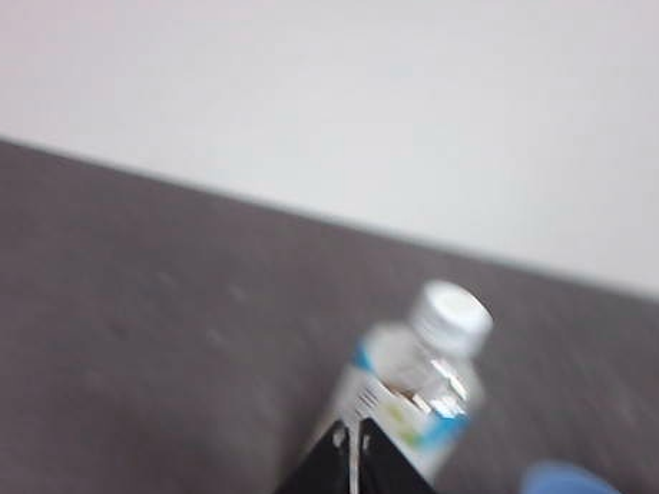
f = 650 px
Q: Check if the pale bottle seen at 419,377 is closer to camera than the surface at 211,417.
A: yes
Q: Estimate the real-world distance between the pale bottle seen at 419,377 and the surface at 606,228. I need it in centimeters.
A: 62.5 centimeters
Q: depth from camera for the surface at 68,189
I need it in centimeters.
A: 66.3 centimeters
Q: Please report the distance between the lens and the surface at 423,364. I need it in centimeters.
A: 30.2 centimeters
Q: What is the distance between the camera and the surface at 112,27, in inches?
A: 25.7 inches
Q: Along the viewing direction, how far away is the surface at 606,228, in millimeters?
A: 835 millimeters
